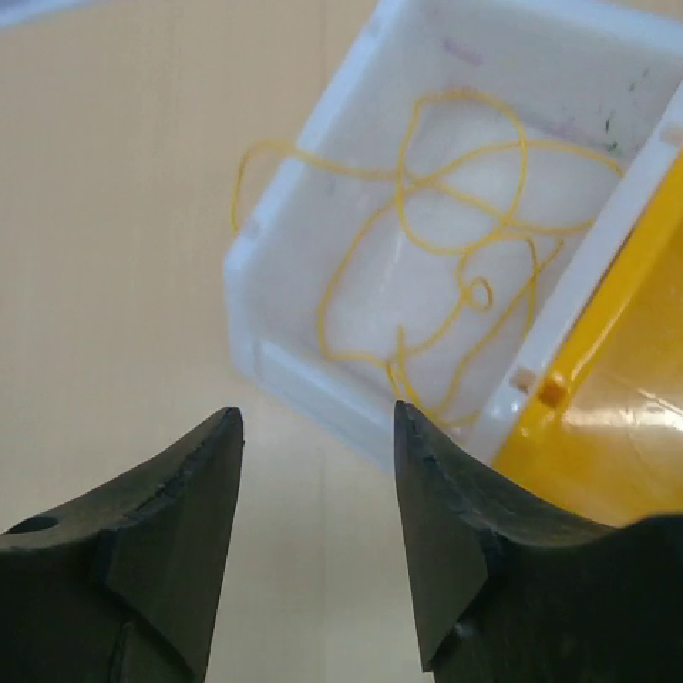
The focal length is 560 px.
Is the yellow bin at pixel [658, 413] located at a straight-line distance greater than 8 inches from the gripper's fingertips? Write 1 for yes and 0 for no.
0
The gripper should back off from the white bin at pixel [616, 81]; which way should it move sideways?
left
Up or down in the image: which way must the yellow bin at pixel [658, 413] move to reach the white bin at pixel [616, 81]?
up
